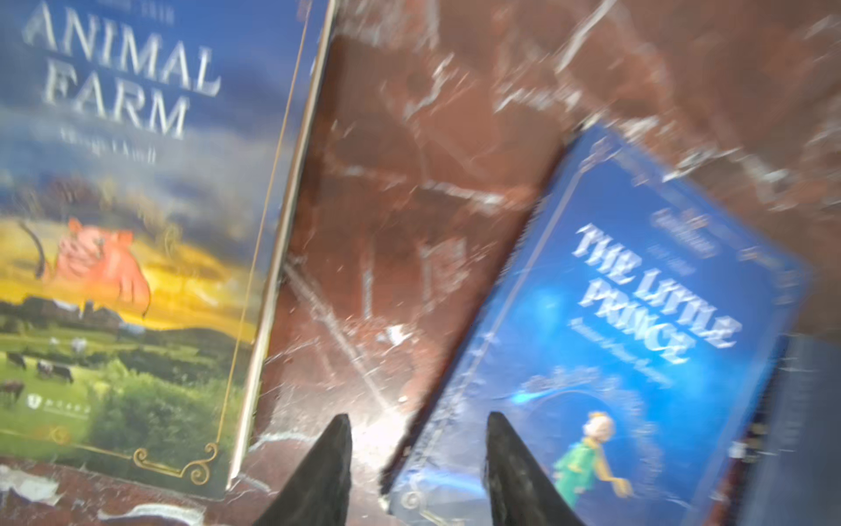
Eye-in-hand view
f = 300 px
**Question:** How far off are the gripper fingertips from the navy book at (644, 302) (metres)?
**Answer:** Roughly 0.137 m.

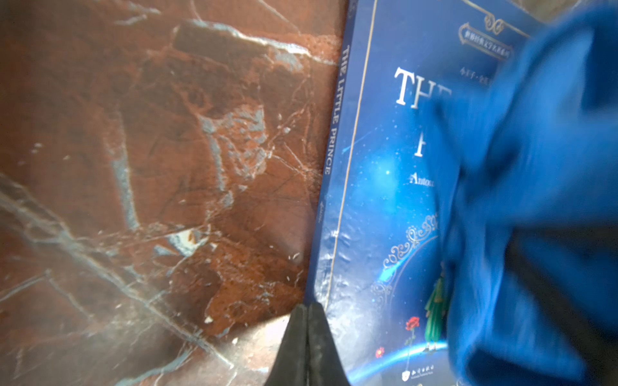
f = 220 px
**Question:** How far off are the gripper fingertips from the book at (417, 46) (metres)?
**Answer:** Roughly 0.126 m.

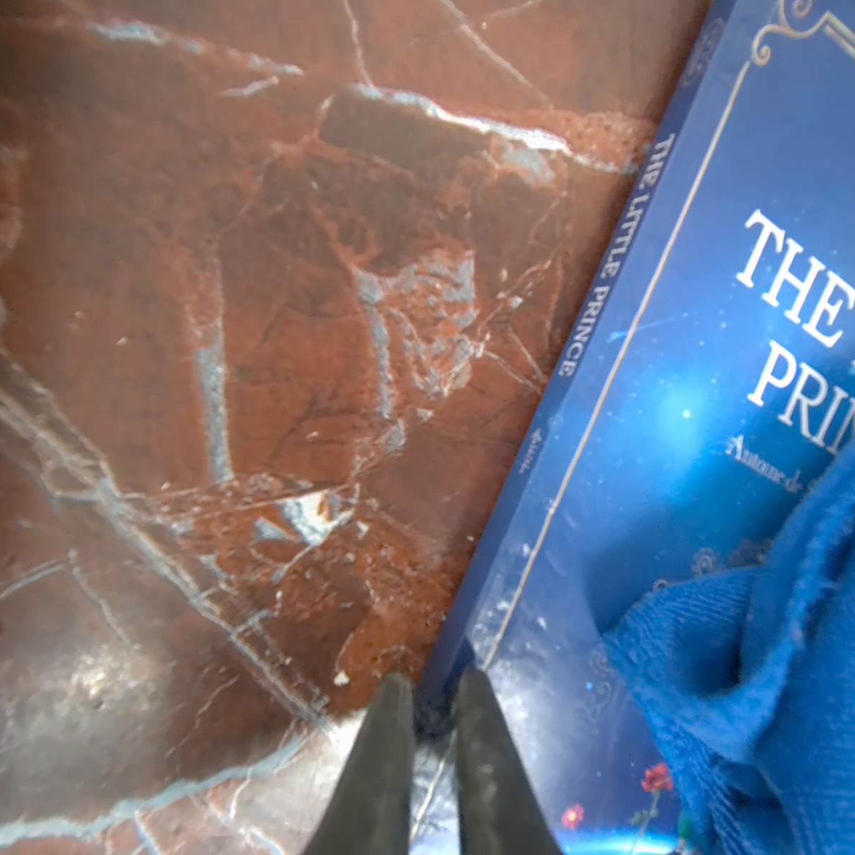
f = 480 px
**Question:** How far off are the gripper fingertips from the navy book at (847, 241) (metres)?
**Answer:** Roughly 0.134 m.

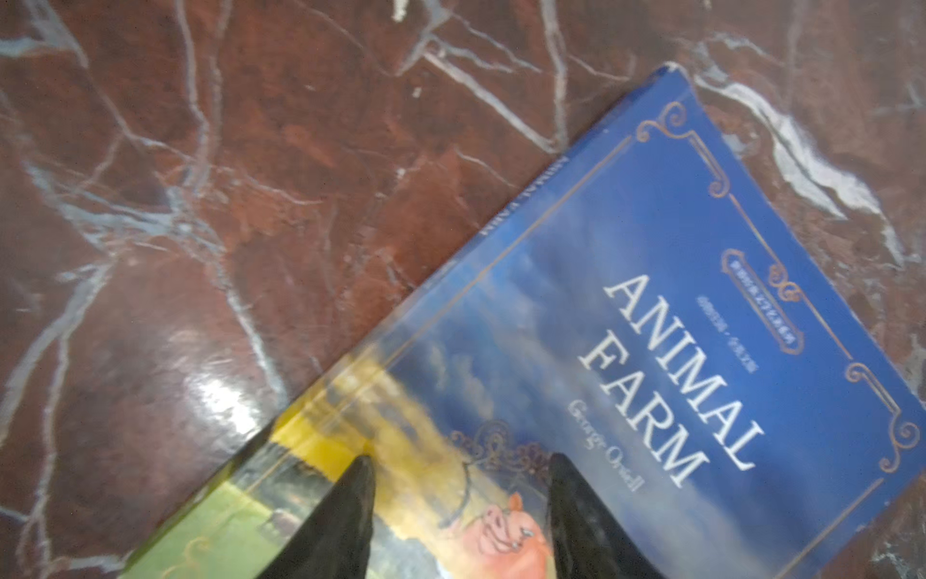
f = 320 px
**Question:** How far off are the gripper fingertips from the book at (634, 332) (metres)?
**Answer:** Roughly 0.067 m.

